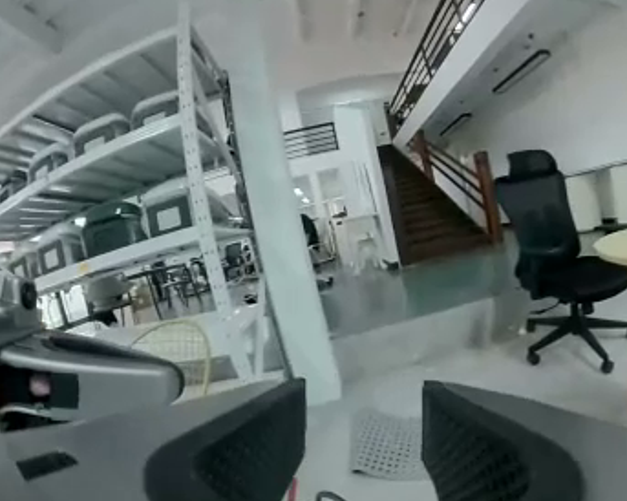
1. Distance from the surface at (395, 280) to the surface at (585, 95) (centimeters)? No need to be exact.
Approximately 337 centimeters
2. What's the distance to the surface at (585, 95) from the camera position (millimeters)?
Approximately 2126 millimeters
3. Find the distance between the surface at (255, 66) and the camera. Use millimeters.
Approximately 1392 millimeters
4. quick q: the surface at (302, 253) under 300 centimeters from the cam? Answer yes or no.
Yes
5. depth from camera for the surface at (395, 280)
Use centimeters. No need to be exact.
Approximately 269 centimeters
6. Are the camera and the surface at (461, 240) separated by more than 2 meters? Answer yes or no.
Yes
